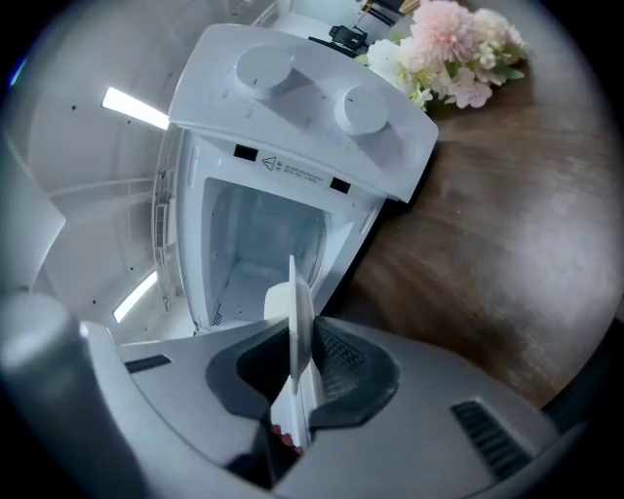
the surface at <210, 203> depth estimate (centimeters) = 15.2
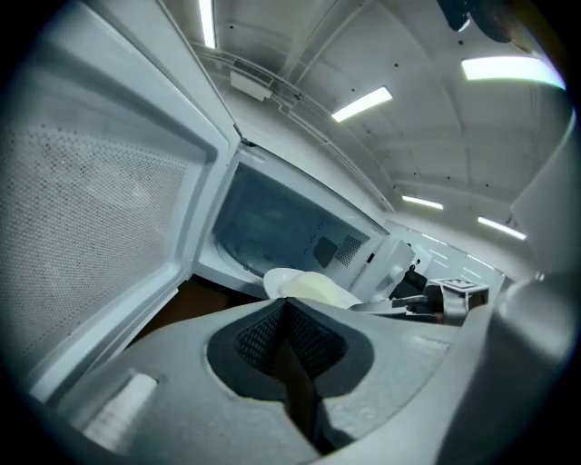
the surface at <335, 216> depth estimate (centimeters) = 23.8
